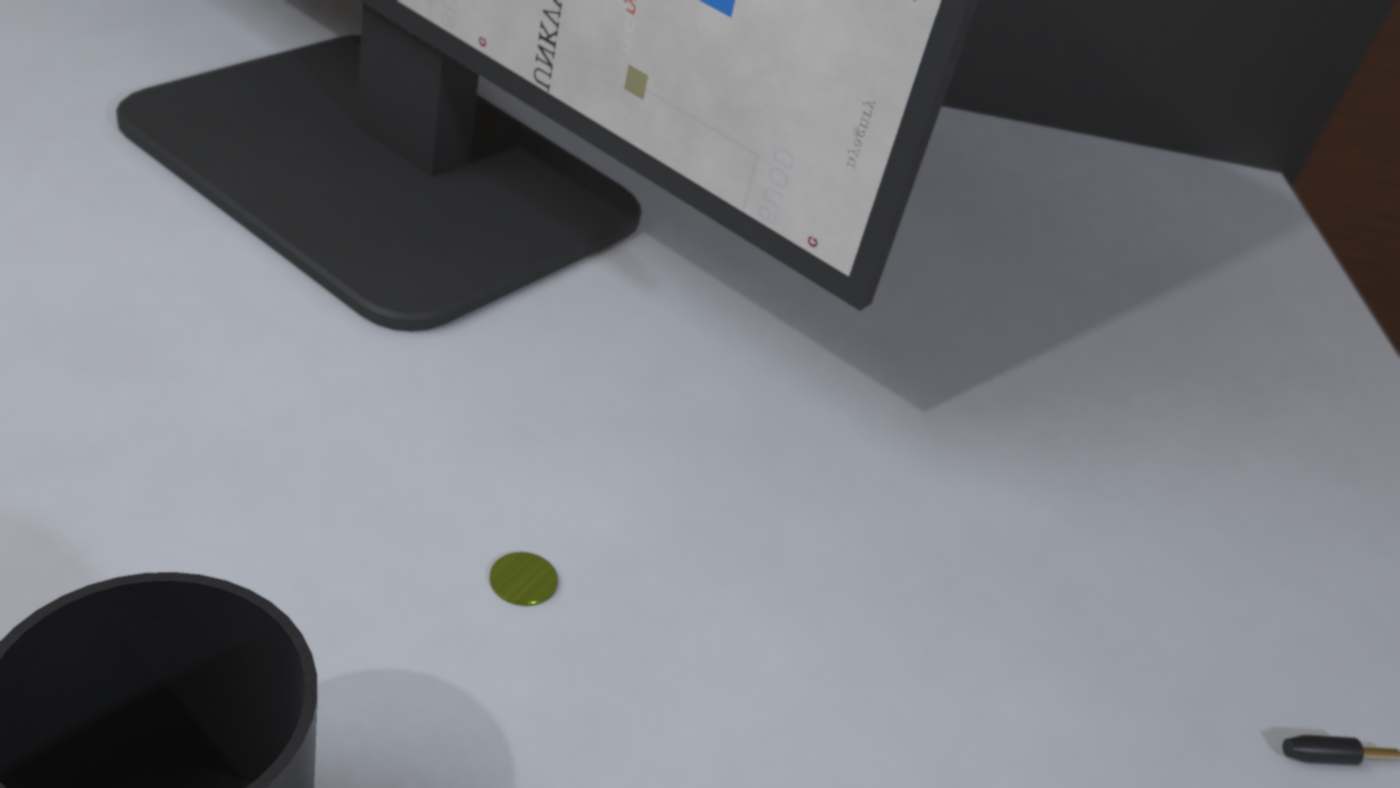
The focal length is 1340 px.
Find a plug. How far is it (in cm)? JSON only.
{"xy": [1333, 750], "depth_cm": 48.3}
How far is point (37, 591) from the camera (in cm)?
43.2
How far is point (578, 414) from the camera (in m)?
0.553
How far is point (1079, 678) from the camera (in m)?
0.497
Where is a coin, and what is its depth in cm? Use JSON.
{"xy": [523, 579], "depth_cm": 47.6}
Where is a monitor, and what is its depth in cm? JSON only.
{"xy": [518, 207], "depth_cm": 64.4}
